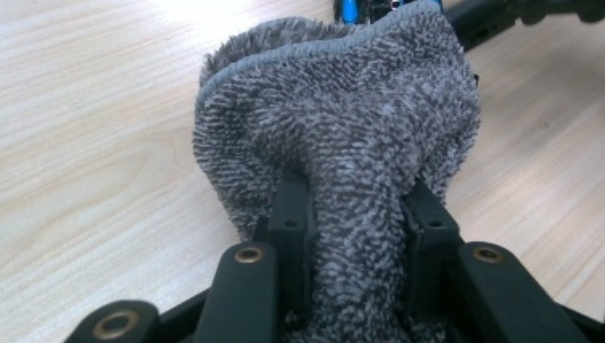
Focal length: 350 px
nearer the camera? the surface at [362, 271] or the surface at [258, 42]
The surface at [362, 271]
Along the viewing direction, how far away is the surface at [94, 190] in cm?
Approximately 16.7 centimeters
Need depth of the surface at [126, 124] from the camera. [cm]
Approximately 18.6 centimeters
